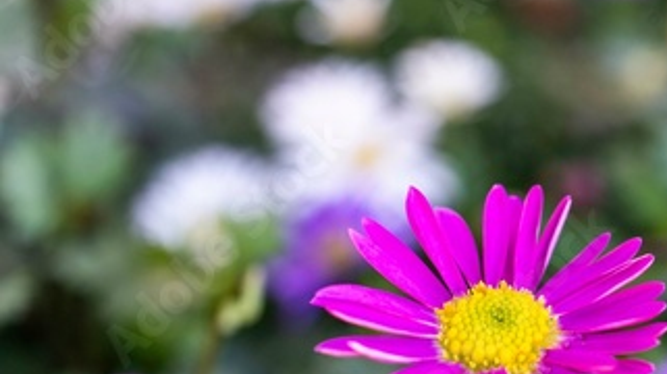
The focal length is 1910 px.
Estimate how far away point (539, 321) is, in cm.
18.8
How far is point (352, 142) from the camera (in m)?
0.321
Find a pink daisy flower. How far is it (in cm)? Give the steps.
Location: (499, 318)
Endpoints: (316, 298), (657, 343)
Apparent size = √((657 - 316)² + (343 - 298)²) = 344 px
Actual size ≈ 3.4 cm
Distance from the camera = focal length × actual size / apparent size = 1910 × 3.4 / 344 = 18.9 cm
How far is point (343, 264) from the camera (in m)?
0.310
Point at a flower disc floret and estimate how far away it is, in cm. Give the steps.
Location: (497, 331)
Endpoints: (441, 327), (557, 333)
Apparent size = √((557 - 441)² + (333 - 327)²) = 116 px
Actual size ≈ 1.1 cm
Distance from the camera = focal length × actual size / apparent size = 1910 × 1.1 / 116 = 18.1 cm
